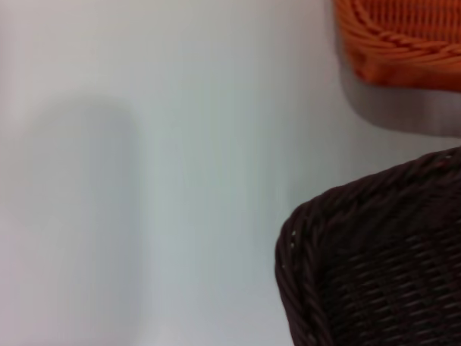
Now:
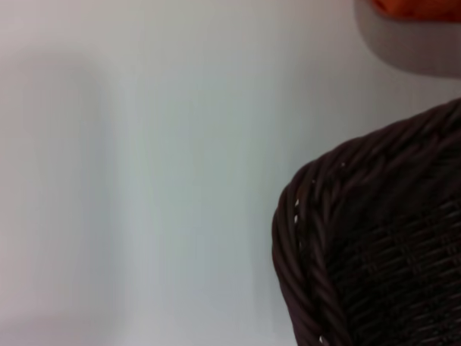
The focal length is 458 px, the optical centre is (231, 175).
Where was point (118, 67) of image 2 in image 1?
[147, 116]
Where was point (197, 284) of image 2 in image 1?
[207, 297]
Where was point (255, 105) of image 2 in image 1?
[258, 151]
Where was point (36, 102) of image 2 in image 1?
[78, 143]
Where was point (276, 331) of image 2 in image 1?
[271, 338]
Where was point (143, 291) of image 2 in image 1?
[162, 302]
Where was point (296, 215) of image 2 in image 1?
[292, 243]
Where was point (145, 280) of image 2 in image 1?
[164, 293]
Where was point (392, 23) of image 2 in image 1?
[370, 88]
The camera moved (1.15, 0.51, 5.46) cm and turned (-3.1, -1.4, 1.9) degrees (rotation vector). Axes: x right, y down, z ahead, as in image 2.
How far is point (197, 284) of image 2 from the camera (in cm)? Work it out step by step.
Match in image 1: (207, 297)
Lens distortion: small
With the camera's turn undone = (207, 297) rotated by (3.1, 1.4, -1.9) degrees = (222, 271)
Disparity in x = 222 - 197 = 25 px
Pixels from centre = 222 - 231 = -9 px
Depth = (focal length * move right - pixels from centre * move ahead) / disparity = (458 * 1.15 - (-9) * 5.46) / 25 = (526.7 - (-49.14)) / 25 = 575.84 / 25 = 23.0 cm
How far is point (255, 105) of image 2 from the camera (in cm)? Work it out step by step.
Match in image 1: (258, 151)
Lens distortion: small
With the camera's turn undone = (258, 151) rotated by (3.1, 1.4, -1.9) degrees = (268, 125)
Disparity in y = 125 - 105 = 20 px
Pixels from centre = 125 - 175 = -50 px
Depth = (focal length * move down - pixels from centre * move ahead) / disparity = (458 * 0.51 - (-50) * 5.46) / 20 = (233.58 - (-273)) / 20 = 506.58 / 20 = 25.3 cm
